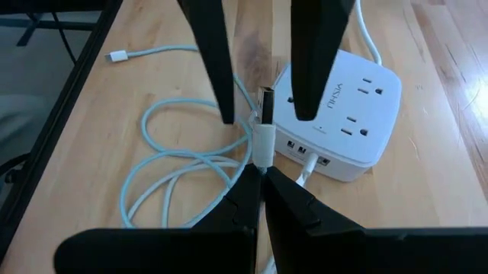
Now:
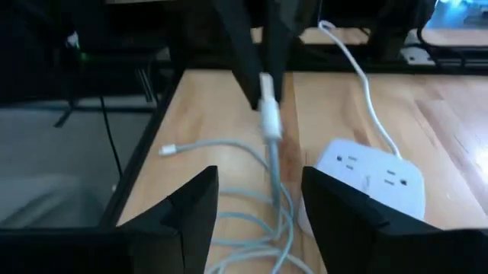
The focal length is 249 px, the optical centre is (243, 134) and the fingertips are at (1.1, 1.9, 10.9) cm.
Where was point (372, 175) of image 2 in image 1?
[345, 83]
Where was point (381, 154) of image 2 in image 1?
[361, 60]
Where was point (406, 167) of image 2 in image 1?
[386, 76]
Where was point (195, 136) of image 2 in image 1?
[152, 41]
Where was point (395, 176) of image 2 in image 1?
[371, 84]
